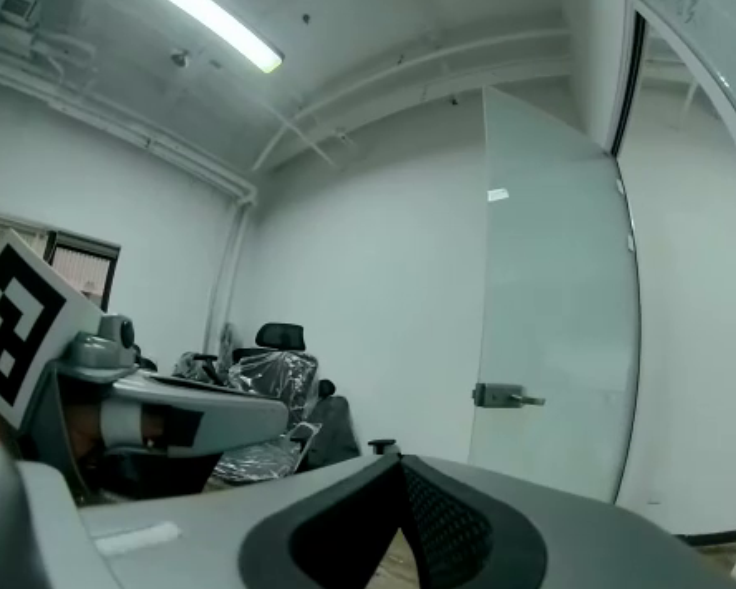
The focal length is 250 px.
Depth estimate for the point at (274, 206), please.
~2800 millimetres.
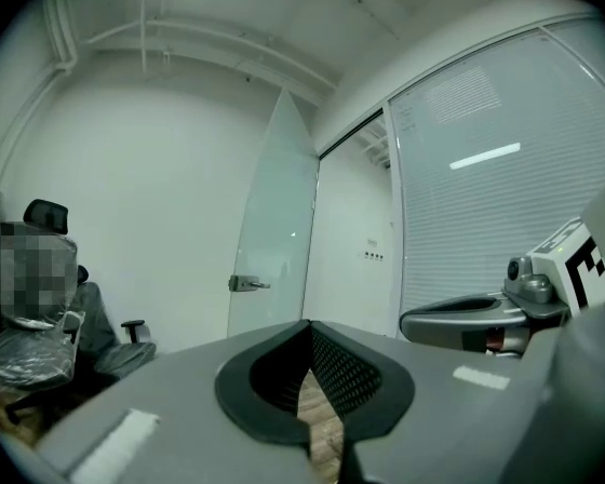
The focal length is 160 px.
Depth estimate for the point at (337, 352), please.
~75 millimetres.
